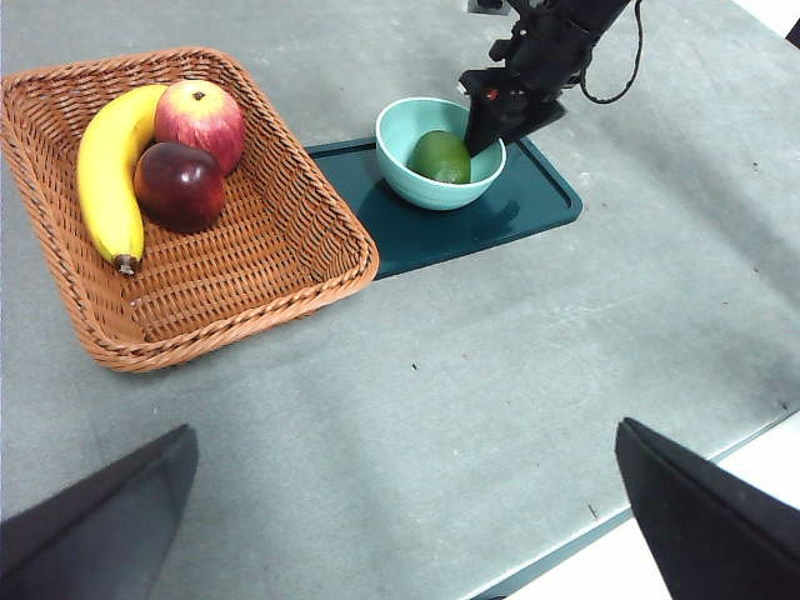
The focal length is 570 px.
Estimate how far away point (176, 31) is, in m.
0.608
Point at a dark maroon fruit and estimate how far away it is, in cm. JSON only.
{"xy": [179, 186], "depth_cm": 40.6}
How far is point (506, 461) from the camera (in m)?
0.399
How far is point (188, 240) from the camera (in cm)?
43.9
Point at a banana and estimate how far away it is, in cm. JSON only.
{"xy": [104, 175], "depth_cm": 40.7}
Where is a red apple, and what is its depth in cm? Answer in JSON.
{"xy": [198, 113], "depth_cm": 43.0}
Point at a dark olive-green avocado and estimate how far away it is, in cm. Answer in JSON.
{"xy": [440, 155], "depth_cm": 50.8}
